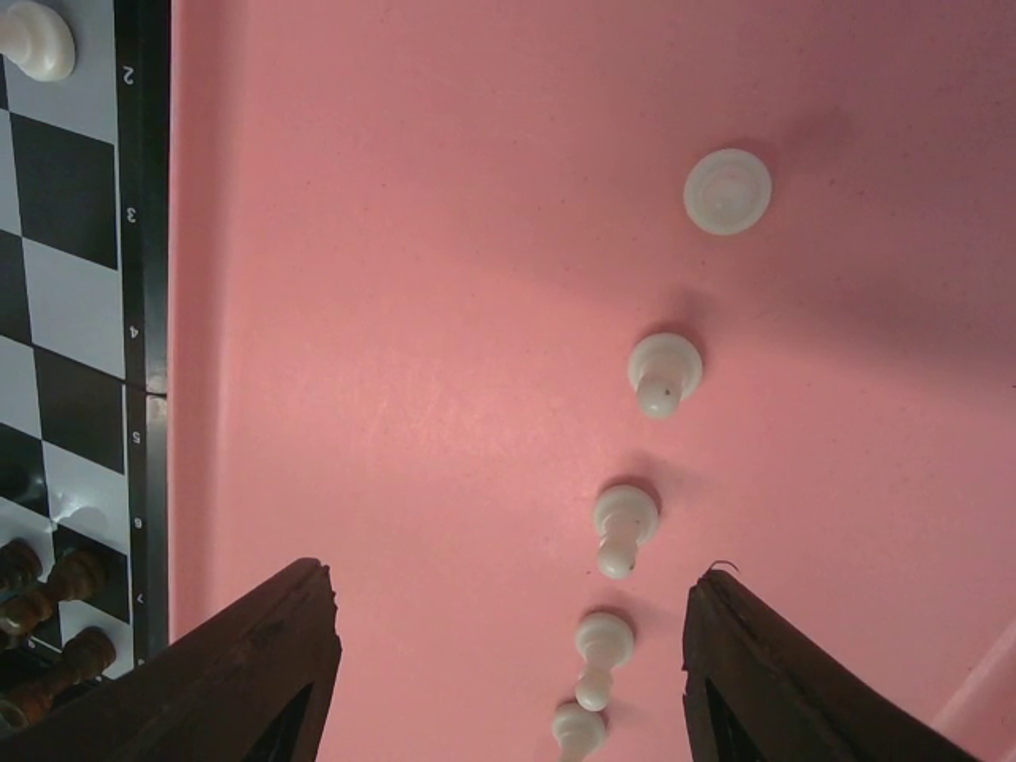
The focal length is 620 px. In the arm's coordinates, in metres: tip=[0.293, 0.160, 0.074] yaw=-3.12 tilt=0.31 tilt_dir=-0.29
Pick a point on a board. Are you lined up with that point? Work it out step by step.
Board: pixel (86, 135)
Going straight down, the gripper lands at: (591, 438)
Offset right in the picture ≈ -0.121 m
Offset up in the picture ≈ 0.069 m
Picture right, in the arm's axes = (cos(yaw), sin(yaw)) = (cos(-3.12), sin(-3.12)) = (-1.000, -0.022)
Picture up, in the arm's axes = (-sin(yaw), cos(yaw)) = (0.022, -1.000)
Move = offset right · picture right + offset up · picture up = -0.121 · (-1.000, -0.022) + 0.069 · (0.022, -1.000) = (0.123, -0.066) m
Goal = tip + move = (0.293, 0.160) + (0.123, -0.066) = (0.416, 0.094) m
Length of the move = √(0.123² + (-0.066)²) = 0.140 m
Lined up (within 0.02 m)? 0.140 ≥ 0.02, so no
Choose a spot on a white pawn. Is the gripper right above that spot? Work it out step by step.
White pawn: pixel (605, 638)
Going straight down, the gripper lands at: (591, 438)
Offset right in the picture ≈ 0.008 m
Offset up in the picture ≈ -0.056 m
Picture right, in the arm's axes = (cos(yaw), sin(yaw)) = (cos(-3.12), sin(-3.12)) = (-1.000, -0.022)
Picture up, in the arm's axes = (-sin(yaw), cos(yaw)) = (0.022, -1.000)
Move = offset right · picture right + offset up · picture up = 0.008 · (-1.000, -0.022) + (-0.056) · (0.022, -1.000) = (-0.009, 0.056) m
Goal = tip + move = (0.293, 0.160) + (-0.009, 0.056) = (0.284, 0.216) m
Length of the move = √((-0.009)² + 0.056²) = 0.057 m
Lined up (within 0.02 m)? 0.057 ≥ 0.02, so no
